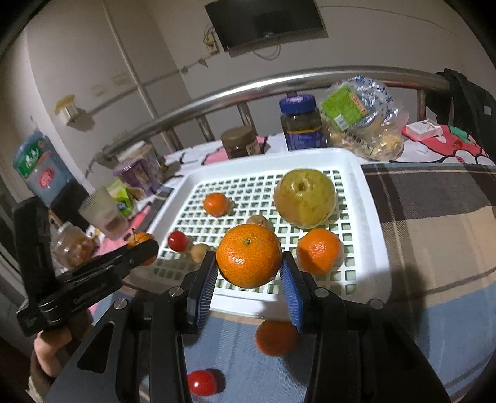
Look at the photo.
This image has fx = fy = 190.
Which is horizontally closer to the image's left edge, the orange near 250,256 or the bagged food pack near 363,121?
the orange
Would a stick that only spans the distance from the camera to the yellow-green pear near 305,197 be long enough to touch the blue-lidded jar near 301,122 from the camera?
no
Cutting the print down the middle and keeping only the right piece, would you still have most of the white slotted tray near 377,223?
yes
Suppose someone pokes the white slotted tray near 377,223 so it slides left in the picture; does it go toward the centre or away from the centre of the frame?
toward the centre
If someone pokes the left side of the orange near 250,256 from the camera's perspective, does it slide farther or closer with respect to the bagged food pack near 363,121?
closer
